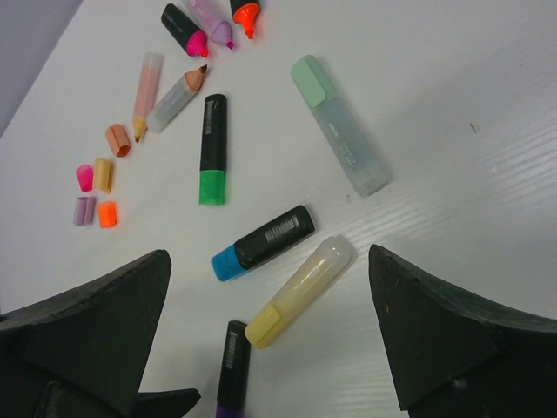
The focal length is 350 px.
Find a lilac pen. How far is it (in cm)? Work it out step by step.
Pixel: (211, 26)
Edges: (202, 28), (220, 14)
Size in pixels = √((220 − 202)² + (28 − 14)²) = 23 px
Real size ≈ 2.2 cm
Distance from the camera = focal length × real size ÷ size in pixels = 350 × 2.2 ÷ 23 = 33.5 cm
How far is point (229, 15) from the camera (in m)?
0.33
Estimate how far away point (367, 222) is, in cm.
24.2
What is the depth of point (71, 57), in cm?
53.6
